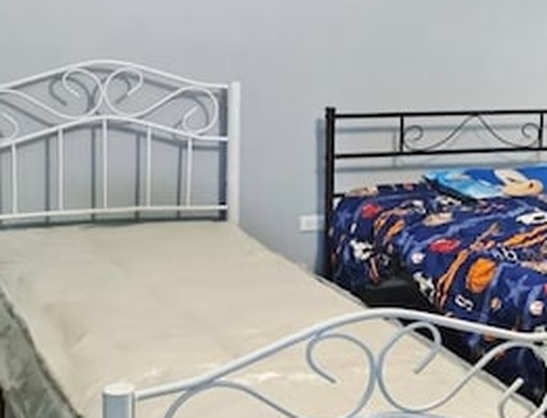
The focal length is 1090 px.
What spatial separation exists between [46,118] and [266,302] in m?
1.37

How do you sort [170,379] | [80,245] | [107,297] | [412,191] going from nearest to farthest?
[170,379]
[107,297]
[80,245]
[412,191]

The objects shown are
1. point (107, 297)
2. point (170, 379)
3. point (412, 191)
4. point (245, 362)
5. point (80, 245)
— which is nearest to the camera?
point (245, 362)

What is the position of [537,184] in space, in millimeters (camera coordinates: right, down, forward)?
(1023, -94, 4233)

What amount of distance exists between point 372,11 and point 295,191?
78cm

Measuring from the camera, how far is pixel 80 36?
3.92m

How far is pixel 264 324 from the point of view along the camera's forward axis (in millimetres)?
2753

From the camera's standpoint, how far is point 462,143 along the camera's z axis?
4566 millimetres

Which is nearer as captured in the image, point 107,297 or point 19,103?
point 107,297

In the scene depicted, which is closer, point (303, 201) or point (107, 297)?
point (107, 297)

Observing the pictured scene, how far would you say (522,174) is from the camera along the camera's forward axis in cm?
430

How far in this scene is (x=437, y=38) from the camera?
4.44 meters

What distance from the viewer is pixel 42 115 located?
3.91 meters

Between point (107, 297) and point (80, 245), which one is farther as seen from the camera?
point (80, 245)

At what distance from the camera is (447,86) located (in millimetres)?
4490

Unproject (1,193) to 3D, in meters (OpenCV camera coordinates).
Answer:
(-0.96, -0.06, 3.88)

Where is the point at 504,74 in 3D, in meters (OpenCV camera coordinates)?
(0.97, -0.57, 4.58)

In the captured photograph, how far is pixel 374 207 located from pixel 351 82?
1.90ft

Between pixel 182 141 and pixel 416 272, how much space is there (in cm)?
107

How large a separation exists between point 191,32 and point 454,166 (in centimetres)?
127

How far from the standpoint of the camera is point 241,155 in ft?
13.8

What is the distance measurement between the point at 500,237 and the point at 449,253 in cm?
19

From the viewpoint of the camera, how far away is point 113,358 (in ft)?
8.10
